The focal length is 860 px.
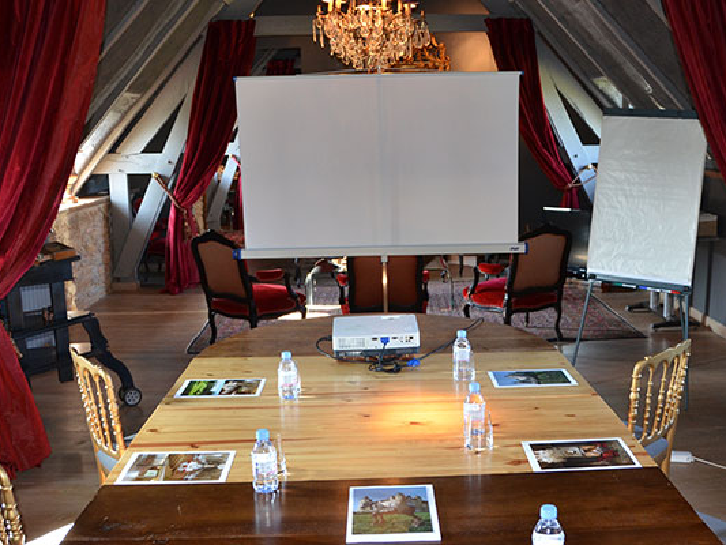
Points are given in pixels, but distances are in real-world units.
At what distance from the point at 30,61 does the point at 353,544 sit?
2.81 meters

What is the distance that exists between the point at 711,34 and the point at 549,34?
4.23 metres

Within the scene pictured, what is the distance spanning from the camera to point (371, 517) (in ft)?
6.58

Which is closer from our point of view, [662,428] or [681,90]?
[662,428]

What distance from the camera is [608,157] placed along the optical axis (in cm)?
511

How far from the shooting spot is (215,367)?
3.24 meters

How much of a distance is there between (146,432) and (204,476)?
0.40 metres

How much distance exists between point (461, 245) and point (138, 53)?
3.38m

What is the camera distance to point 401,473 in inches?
88.2

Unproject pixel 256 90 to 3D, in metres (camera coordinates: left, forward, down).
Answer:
(0.49, 4.04, -0.85)

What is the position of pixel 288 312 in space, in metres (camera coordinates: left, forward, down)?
(0.52, 6.09, 0.28)

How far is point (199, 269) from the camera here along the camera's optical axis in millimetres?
5875

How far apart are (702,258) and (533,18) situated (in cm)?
273

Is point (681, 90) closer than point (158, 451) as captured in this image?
No

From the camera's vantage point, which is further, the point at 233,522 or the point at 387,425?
the point at 387,425

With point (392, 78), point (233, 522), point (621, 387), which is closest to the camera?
point (233, 522)

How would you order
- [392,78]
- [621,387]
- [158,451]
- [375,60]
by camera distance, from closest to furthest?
[158,451]
[392,78]
[621,387]
[375,60]

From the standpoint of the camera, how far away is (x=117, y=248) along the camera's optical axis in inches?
346

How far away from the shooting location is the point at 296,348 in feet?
11.4

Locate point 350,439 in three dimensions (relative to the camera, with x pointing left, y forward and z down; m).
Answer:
(0.03, 2.49, 0.48)

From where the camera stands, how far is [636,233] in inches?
196

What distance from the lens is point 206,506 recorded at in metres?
2.11

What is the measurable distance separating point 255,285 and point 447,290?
251 cm
